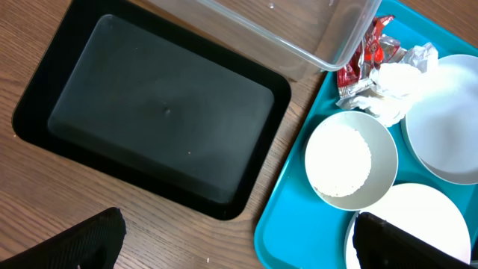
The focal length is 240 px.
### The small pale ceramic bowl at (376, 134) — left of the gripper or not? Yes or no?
No

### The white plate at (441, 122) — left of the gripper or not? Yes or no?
No

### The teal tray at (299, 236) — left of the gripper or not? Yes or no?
No

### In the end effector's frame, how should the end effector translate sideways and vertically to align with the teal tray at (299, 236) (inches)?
3.2 in to the right, 7.7 in down

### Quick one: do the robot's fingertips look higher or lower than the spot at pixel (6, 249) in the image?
Higher

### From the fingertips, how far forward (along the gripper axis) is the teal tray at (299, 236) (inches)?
6.5 in

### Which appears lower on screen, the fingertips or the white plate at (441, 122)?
The fingertips

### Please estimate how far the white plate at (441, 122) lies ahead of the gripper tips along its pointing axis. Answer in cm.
25.9 cm

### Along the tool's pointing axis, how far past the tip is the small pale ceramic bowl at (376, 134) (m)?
0.211 m

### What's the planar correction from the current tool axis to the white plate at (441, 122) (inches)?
11.8 in to the right, 2.7 in down

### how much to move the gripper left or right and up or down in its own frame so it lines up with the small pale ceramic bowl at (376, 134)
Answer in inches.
6.9 in to the right, 2.6 in down

